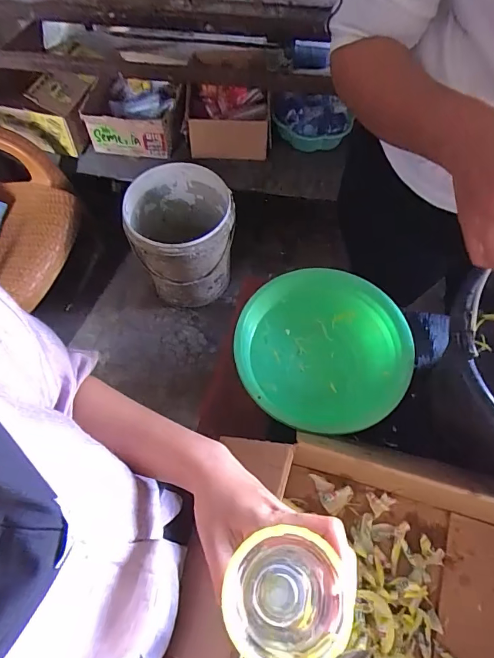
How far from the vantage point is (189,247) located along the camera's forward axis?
3.768ft

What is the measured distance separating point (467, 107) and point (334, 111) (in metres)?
1.026

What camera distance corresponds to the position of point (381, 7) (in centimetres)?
42.6

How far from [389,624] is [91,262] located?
1.451 metres

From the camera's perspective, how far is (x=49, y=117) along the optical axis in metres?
1.238

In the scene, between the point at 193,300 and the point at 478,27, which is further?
the point at 193,300

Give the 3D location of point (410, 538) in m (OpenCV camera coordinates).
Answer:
(0.206, 0.264, 0.537)

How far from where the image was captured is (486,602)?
50.5cm

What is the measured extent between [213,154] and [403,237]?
0.686 metres

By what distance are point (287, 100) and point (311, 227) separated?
1.328ft

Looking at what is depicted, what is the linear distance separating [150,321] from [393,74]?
114.6cm

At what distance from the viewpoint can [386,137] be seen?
0.467 m

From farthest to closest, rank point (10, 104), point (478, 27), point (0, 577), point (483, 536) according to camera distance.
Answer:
1. point (10, 104)
2. point (483, 536)
3. point (478, 27)
4. point (0, 577)

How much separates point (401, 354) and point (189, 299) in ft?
3.112

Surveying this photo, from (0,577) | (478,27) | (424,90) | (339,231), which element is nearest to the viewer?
(0,577)

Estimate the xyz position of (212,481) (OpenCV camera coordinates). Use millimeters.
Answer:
(-25, 111, 310)

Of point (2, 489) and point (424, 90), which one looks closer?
point (2, 489)

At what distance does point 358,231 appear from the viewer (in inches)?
58.01

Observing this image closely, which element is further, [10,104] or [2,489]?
[10,104]

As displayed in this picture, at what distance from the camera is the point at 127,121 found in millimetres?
1252

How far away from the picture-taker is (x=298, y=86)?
3.443 feet

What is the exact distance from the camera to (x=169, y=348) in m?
1.399

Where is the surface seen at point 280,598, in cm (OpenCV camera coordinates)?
(2.7, 21.5, 34.0)
